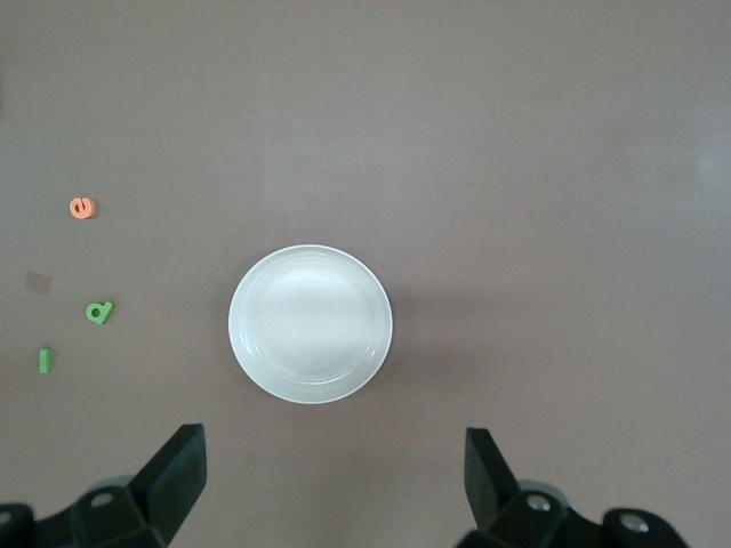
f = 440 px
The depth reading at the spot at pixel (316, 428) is 22.8 inches.
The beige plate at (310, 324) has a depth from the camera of 22.0 inches.
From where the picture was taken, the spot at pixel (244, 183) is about 21.1 inches away.
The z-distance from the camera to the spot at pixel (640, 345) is 22.7 inches.
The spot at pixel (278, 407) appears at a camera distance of 22.6 inches.
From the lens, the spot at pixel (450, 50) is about 20.6 inches away.
